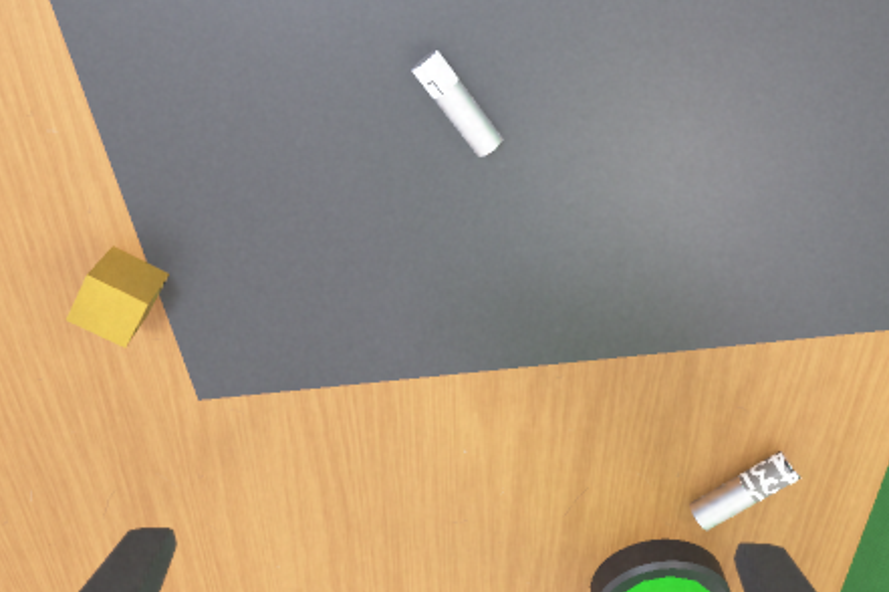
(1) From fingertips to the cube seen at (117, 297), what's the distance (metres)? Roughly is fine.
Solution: 0.29
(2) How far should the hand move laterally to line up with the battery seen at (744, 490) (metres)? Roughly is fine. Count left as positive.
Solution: -0.17
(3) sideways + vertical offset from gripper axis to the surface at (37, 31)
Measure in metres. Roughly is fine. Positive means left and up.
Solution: (0.19, 0.03)
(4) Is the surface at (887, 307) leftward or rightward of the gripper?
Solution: right
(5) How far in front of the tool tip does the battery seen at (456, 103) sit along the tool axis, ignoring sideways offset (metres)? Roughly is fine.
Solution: 0.24
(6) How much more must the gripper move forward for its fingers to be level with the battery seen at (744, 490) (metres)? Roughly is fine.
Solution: 0.24
